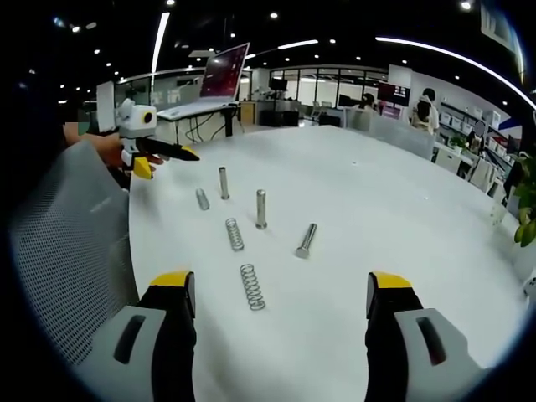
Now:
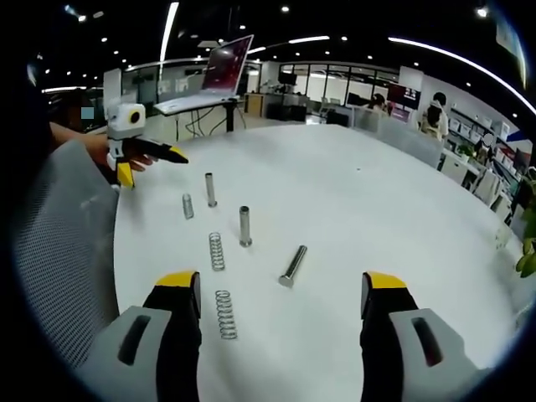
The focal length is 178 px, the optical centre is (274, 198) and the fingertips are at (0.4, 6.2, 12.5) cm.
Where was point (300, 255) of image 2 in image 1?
[311, 231]
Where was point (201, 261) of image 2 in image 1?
[221, 244]
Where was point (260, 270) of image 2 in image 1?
[278, 247]
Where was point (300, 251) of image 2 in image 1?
[311, 229]
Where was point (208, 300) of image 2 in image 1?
[232, 277]
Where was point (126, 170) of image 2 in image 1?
[143, 163]
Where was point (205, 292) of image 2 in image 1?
[228, 270]
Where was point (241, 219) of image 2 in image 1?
[258, 201]
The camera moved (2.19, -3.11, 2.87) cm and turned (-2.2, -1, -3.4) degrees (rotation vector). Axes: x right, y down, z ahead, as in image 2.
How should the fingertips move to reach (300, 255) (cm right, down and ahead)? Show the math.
In image 1: (311, 231)
Lens distortion: small
Without the rotation = (311, 231) rotated by (2.2, 1, 3.4) degrees = (312, 226)
Shift in y = 226 - 255 = -29 px
Pixels from centre = 226 - 198 = 28 px
Depth = (focal length * move down - pixels from centre * move ahead) / shift = (178 * (-3.11) - 28 * 2.87) / (-29) = (-553.58 - 80.36) / (-29) = -633.94 / (-29) = 21.9 cm
Right of the camera ≈ 3.2 cm
Down from the camera ≈ 7.4 cm
From the fingertips = (right, down, depth) - fingertips = (3.2, 7.4, 21.9) - (0.4, 6.2, 12.5) = (2.8, 1.2, 9.4) cm
Would closing now pinch that exact spot? no
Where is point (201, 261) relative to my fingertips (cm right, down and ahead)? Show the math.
In image 1: (221, 244)
Lens distortion: too large to triangulate
Depth by eye ≈ 19.9 cm
Right of the camera ≈ -9.2 cm
Down from the camera ≈ 8.0 cm
From the fingertips = (right, down, depth) - fingertips = (-9.2, 8.0, 19.9) - (0.4, 6.2, 12.5) = (-9.6, 1.8, 7.4) cm
Would closing now pinch that exact spot? no
